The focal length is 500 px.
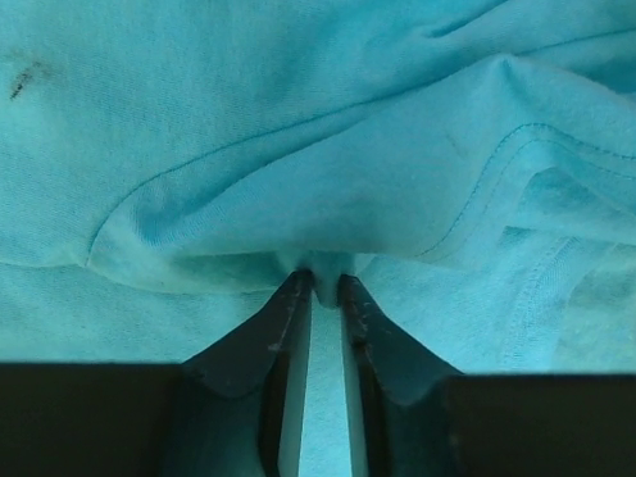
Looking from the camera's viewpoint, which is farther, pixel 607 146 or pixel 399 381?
pixel 607 146

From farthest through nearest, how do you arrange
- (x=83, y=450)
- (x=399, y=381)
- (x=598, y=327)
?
(x=598, y=327)
(x=399, y=381)
(x=83, y=450)

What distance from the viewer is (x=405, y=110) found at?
126 millimetres

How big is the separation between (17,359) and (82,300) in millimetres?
25

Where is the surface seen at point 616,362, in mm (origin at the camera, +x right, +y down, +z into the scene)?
(112, 47, 185)

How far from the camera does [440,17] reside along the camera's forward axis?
0.130 m

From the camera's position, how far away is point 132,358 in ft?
0.484

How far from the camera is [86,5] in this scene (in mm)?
114

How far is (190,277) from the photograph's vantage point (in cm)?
13.5

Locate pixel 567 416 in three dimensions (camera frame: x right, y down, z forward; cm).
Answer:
(1.6, 1.2, 3.2)

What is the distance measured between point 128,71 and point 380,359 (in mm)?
90

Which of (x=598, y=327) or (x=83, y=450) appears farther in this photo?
(x=598, y=327)

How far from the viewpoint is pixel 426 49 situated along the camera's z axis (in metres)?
0.128

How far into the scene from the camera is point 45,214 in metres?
0.125

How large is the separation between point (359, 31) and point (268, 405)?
0.100m

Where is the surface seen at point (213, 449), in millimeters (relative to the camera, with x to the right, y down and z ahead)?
(-10, 20, 47)

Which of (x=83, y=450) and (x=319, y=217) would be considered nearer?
(x=83, y=450)

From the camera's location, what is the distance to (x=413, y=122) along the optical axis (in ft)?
0.412

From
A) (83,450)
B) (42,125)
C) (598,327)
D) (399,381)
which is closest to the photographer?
(83,450)

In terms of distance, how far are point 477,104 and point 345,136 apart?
0.112ft

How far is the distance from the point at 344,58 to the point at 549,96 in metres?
0.053

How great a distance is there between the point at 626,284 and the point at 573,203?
0.052 m

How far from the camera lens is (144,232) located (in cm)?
12.6
